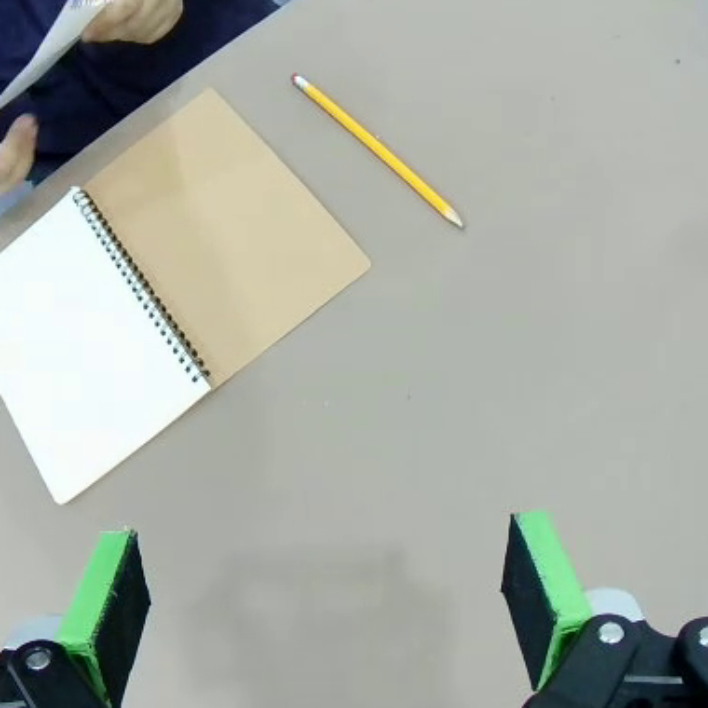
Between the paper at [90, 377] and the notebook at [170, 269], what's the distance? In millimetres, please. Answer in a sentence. It comes to 99 millimeters.
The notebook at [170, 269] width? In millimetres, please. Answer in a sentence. I'd put it at 281 millimeters.
